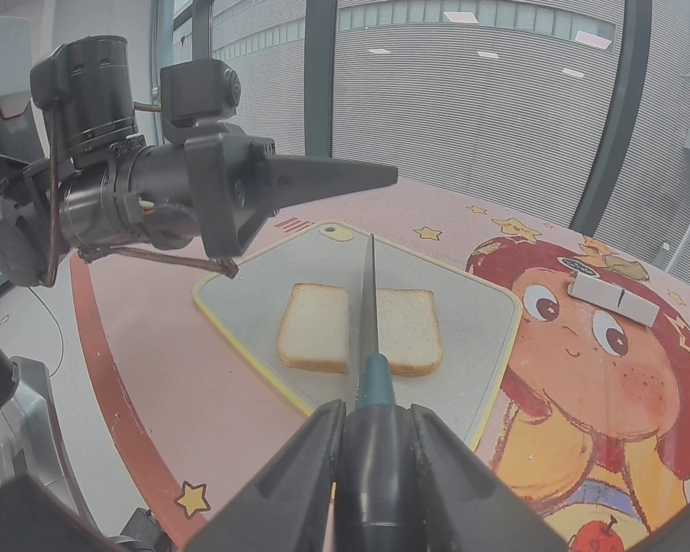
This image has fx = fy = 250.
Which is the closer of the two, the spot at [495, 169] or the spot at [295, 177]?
the spot at [295, 177]
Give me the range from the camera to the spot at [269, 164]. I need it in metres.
about 0.130 m
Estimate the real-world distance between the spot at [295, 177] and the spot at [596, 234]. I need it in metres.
about 1.235 m
